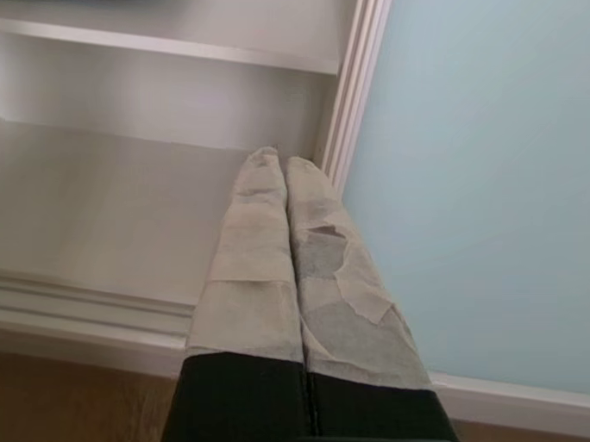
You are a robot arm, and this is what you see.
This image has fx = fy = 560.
> Say the depth of the point at column 490, row 277. Measure in cm. Answer in a sentence.
The picture puts the point at column 490, row 277 at a depth of 74.5 cm.
> is the point at column 436, row 102 behind the point at column 39, row 115 depth-wise
Return a boolean.
False
> distance from camera to the point at column 62, row 149 (cm)? Answer in a sentence.
The estimated depth of the point at column 62, row 149 from the camera is 118.9 cm.
> Give the depth of the point at column 60, row 59 relative to the camera. Measure in cm. Answer in a sentence.
The camera's distance to the point at column 60, row 59 comes out to 115.2 cm.
> The point at column 30, row 52 to the point at column 490, row 277, how far (cm)? Answer in a sentence.
Taking depth into account, the point at column 30, row 52 and the point at column 490, row 277 are 101.1 cm apart.
> So how far away from us is the point at column 30, row 52 in this picture (cm)? Answer in a sentence.
The distance from the camera to the point at column 30, row 52 is 113.5 cm.
> How far does the camera sit from the point at column 11, row 179 (cm)? Answer in a sentence.
From the lens, the point at column 11, row 179 is about 108.3 cm away.
> Kindly provide the distance between the point at column 39, row 115 and the point at column 11, row 179. Measure in cm. Answer in a sentence.
The distance of the point at column 39, row 115 from the point at column 11, row 179 is about 22.6 cm.
